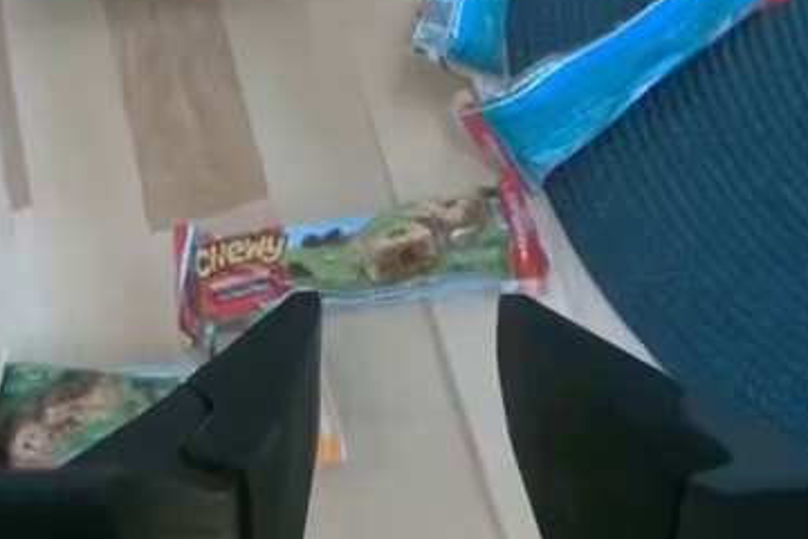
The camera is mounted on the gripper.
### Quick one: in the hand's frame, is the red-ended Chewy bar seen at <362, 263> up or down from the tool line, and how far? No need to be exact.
down by 5 centimetres

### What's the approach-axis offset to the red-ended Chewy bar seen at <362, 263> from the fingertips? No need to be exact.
12 centimetres

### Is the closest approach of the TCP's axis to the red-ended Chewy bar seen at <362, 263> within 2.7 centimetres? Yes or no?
no

